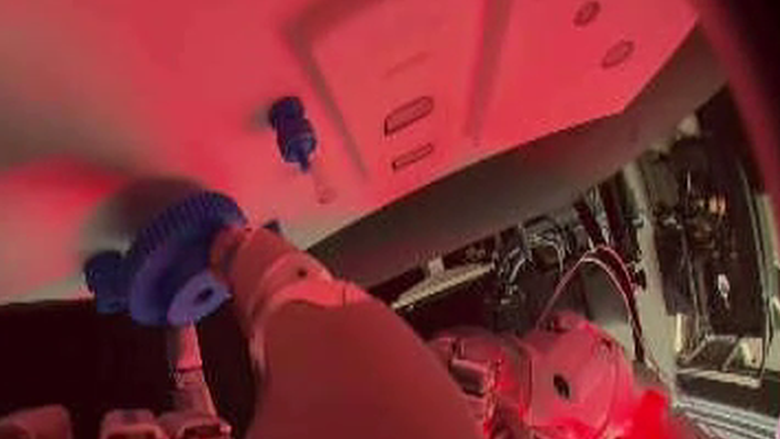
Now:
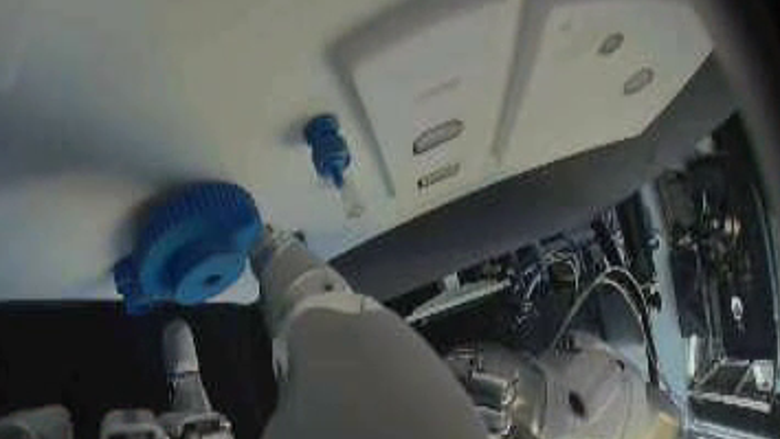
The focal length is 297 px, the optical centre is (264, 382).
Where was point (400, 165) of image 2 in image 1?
[371, 146]
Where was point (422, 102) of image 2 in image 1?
[390, 79]
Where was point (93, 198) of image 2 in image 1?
[57, 198]
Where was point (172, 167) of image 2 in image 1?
[135, 161]
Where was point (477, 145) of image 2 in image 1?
[451, 124]
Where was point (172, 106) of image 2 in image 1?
[129, 99]
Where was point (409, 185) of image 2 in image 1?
[382, 167]
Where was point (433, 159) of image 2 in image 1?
[406, 139]
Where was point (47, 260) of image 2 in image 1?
[17, 263]
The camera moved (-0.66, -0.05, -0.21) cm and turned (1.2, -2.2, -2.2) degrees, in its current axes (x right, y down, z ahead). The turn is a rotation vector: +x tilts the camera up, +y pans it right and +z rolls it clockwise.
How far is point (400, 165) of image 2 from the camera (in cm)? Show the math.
Match in image 1: (371, 146)
Lens distortion: too large to triangulate
Depth ≈ 11.6 cm
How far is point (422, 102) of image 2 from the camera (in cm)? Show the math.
Match in image 1: (390, 79)
Lens distortion: too large to triangulate
Depth ≈ 7.7 cm
